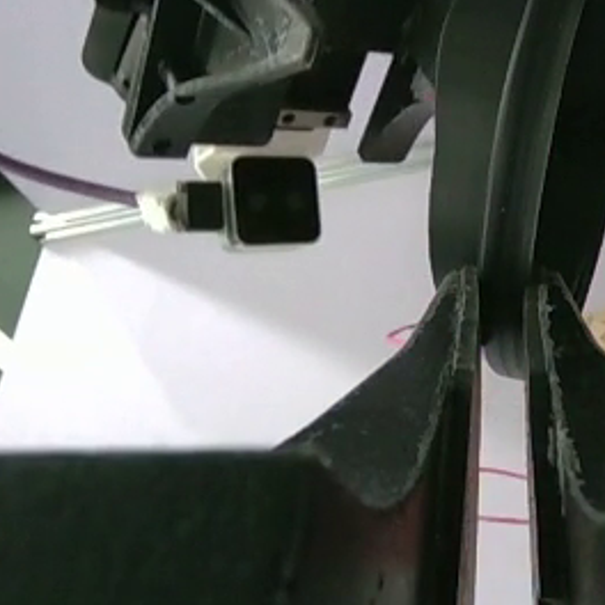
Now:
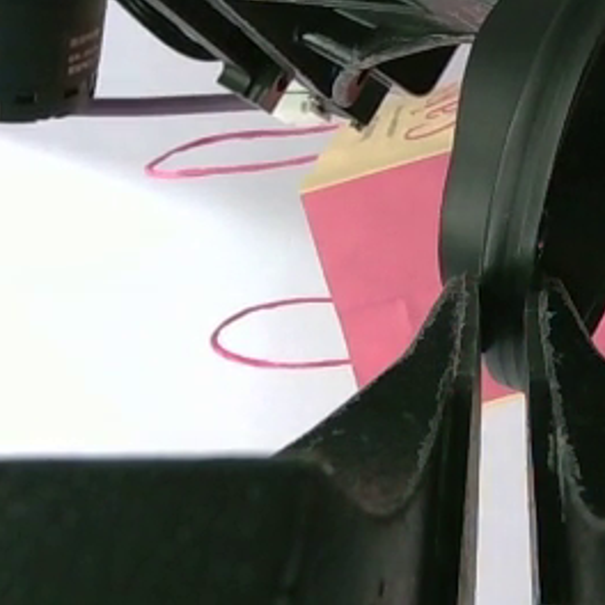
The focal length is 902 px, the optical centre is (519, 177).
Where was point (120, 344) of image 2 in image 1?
hidden
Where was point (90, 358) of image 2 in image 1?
hidden
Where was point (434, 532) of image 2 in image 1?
on the gripper
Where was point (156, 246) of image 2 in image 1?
hidden
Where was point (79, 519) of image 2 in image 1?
on the gripper
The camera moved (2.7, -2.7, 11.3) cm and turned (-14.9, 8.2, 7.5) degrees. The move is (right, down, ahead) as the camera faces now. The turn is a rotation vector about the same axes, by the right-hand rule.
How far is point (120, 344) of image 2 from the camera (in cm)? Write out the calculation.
Match in image 1: hidden, so can't triangulate
Depth: about 76.1 cm
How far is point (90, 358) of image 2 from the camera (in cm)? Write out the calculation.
Match in image 1: hidden, so can't triangulate
Depth: about 76.0 cm
